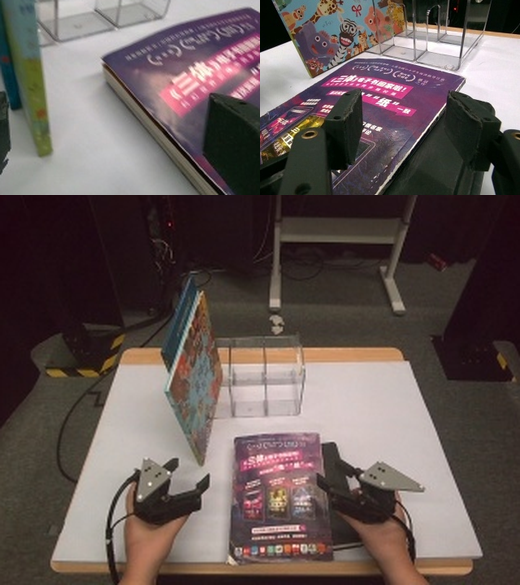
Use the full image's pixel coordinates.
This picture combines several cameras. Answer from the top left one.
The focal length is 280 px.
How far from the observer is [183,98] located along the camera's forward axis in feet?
0.81

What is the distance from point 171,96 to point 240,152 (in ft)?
0.52

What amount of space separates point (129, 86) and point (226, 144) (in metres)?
0.16

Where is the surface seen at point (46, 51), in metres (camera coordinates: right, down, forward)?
(-0.095, -0.052, 0.303)

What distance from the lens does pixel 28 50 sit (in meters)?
0.14

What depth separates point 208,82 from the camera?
26.5 cm

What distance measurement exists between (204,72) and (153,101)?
0.217 feet

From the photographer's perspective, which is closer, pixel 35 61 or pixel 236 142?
pixel 236 142

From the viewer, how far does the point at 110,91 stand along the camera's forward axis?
275mm

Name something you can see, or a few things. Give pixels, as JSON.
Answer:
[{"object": "purple paperback", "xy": [242, 60]}]

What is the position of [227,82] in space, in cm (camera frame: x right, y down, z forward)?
(8.6, -1.4, 27.0)

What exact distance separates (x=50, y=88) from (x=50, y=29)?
0.10 meters

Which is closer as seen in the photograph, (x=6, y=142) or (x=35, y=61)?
(x=6, y=142)

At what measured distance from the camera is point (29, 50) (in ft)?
0.46

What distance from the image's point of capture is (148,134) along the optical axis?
245 millimetres

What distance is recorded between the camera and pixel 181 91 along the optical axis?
25.2 cm

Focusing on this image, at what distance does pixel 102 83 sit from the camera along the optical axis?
28.1 centimetres
